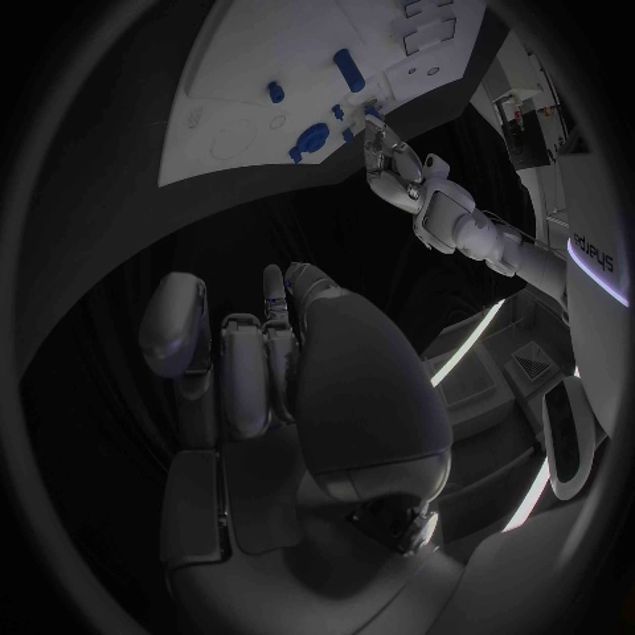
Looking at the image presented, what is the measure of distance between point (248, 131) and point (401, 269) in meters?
0.990

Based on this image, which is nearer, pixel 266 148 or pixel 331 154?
pixel 266 148

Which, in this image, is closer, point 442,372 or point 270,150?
point 270,150

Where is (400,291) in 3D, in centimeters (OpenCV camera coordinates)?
(52.4, -12.5, 100.6)

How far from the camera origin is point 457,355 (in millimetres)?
1419

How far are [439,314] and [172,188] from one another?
146.2cm

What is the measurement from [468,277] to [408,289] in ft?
1.851

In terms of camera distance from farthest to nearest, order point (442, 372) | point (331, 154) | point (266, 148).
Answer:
1. point (442, 372)
2. point (331, 154)
3. point (266, 148)

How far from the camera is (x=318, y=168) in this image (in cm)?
45.5

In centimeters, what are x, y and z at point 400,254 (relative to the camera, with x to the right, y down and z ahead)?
(49.3, -28.9, 92.7)

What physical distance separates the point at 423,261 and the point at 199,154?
1.138 m

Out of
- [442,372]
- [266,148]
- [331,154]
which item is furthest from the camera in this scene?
[442,372]

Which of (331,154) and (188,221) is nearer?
(188,221)

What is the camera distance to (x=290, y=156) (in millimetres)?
293

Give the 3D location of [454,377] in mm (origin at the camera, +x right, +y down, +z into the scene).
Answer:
(1734, 601, 1745)

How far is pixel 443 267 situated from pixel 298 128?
115.4 centimetres

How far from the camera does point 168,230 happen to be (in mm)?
246

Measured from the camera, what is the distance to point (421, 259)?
0.941 m

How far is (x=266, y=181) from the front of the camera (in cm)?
35.8

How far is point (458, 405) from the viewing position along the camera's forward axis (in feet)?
5.508

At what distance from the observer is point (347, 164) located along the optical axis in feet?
1.816

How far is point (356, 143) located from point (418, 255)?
749mm

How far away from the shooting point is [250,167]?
0.848ft
